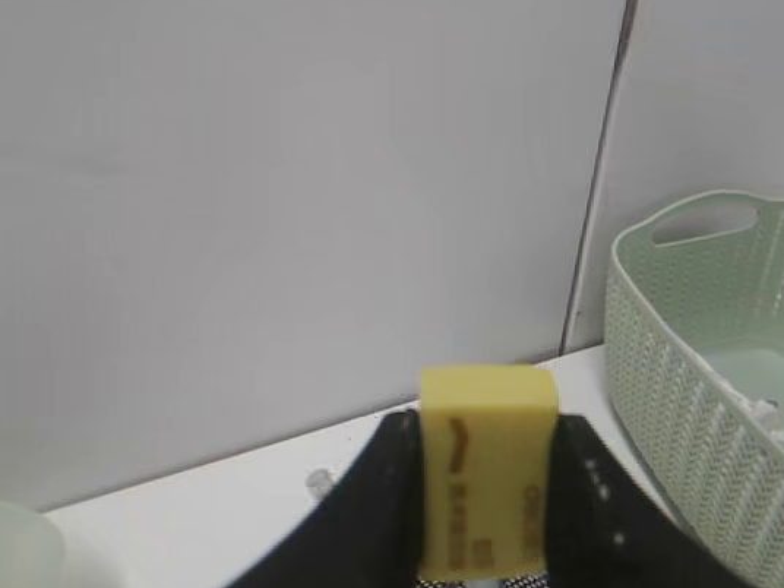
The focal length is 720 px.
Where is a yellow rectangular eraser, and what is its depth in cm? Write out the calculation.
Pixel: (483, 468)
Edge pixels: (489, 366), (489, 579)
Apparent size = 579 − 366 = 213 px
Actual size ≈ 3.3 cm
Distance = focal length × actual size / apparent size = 720 × 3.3 / 213 = 11.2 cm
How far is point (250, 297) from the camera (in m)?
0.294
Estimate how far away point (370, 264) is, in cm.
31.3
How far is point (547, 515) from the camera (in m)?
0.113
